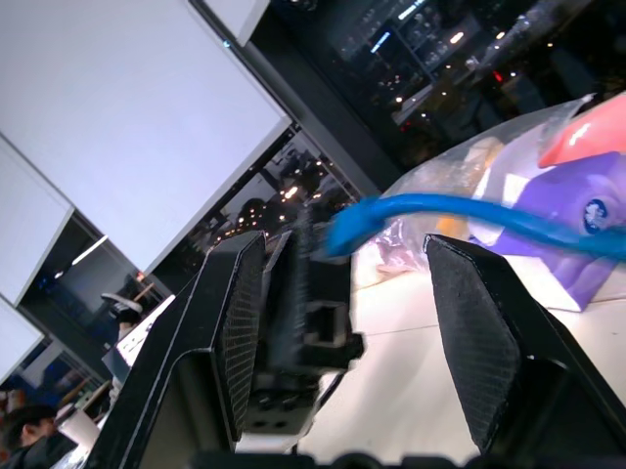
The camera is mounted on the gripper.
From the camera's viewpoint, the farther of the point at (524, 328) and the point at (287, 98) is the point at (287, 98).
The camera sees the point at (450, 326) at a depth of 87 mm.
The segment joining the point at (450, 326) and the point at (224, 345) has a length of 52 mm.
